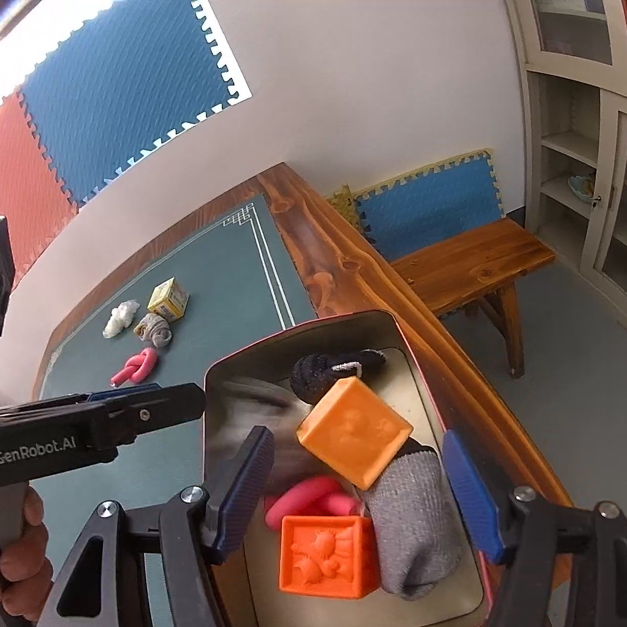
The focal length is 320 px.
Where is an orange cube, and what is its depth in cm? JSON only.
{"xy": [351, 431], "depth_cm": 19.1}
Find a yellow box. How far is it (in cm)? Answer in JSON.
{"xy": [169, 299], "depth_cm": 40.2}
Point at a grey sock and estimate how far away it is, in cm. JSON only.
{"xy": [414, 521], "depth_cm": 15.8}
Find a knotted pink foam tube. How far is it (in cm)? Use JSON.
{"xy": [138, 368], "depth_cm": 37.5}
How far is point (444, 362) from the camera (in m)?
0.276
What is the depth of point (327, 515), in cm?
19.5
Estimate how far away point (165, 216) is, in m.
0.716
